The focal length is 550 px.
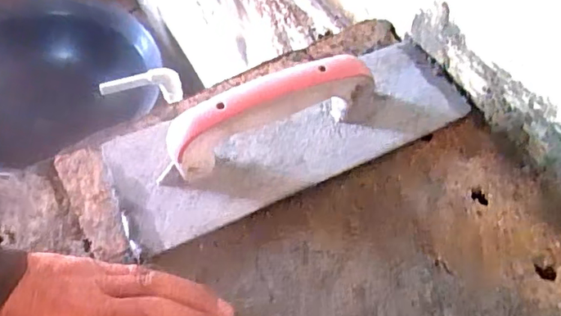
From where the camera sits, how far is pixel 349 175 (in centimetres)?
41.3

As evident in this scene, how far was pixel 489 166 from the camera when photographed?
420mm

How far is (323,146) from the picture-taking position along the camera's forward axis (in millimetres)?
424

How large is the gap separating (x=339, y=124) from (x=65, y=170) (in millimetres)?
218

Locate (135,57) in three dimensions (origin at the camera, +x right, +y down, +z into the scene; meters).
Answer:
(-0.401, -0.277, 1.517)

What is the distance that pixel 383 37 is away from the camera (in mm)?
505

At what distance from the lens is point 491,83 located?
419mm

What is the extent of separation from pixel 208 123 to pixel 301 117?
0.319ft

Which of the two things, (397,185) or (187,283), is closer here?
(187,283)

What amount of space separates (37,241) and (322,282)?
8.12 inches

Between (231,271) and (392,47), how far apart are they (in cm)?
24.8

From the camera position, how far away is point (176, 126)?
14.96 inches

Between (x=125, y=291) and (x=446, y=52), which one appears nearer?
(x=125, y=291)

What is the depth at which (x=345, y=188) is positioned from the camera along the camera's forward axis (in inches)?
16.07

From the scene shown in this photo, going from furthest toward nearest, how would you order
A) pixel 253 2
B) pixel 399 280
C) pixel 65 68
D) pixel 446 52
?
pixel 65 68 → pixel 253 2 → pixel 446 52 → pixel 399 280

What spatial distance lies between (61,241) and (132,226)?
0.175 feet

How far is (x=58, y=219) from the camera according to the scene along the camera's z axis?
0.406m

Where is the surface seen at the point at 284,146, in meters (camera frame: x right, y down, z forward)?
(0.003, -0.009, 0.426)

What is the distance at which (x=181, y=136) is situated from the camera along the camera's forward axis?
1.236 ft

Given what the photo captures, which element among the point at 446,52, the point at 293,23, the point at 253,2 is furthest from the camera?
the point at 253,2

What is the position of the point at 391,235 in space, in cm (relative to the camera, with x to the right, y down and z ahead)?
(7.9, 5.5, 39.1)

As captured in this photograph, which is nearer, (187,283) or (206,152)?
(187,283)

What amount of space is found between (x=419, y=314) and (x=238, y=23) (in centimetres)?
69.1
